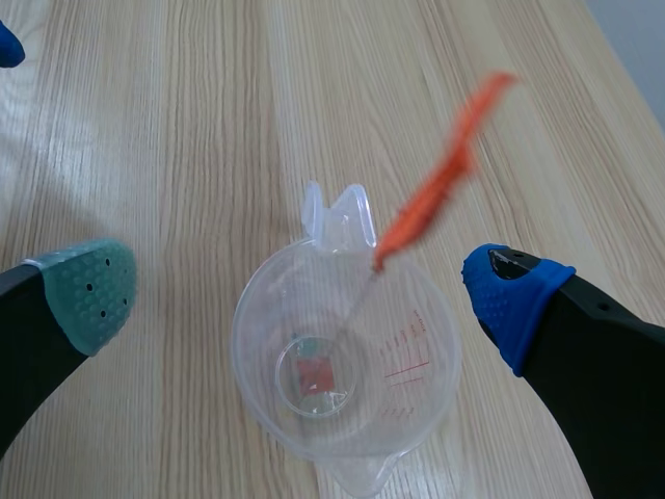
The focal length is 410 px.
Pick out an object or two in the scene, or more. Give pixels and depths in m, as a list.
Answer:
- strip (430, 198): 0.310 m
- cup (343, 364): 0.242 m
- orange tag (442, 177): 0.321 m

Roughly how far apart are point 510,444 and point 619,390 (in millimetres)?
200

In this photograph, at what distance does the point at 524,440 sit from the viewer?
24.3 cm

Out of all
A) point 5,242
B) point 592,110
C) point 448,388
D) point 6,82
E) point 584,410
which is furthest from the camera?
point 592,110

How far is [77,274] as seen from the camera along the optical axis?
0.087 m

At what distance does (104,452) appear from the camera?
200mm

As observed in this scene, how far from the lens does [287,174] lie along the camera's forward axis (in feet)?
0.965

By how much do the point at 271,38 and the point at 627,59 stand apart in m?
0.398

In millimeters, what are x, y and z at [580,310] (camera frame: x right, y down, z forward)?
(47, 12, 78)

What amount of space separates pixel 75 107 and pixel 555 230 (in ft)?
1.213

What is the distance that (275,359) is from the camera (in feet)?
0.773

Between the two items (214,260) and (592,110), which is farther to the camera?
(592,110)

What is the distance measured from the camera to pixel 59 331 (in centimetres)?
8.7

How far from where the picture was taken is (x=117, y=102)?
29.2 centimetres

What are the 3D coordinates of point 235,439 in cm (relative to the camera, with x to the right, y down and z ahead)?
(-5.5, 10.2, 21.4)

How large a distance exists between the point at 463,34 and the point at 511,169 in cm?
16.8

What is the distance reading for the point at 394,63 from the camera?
370 mm

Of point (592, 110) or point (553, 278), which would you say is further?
point (592, 110)
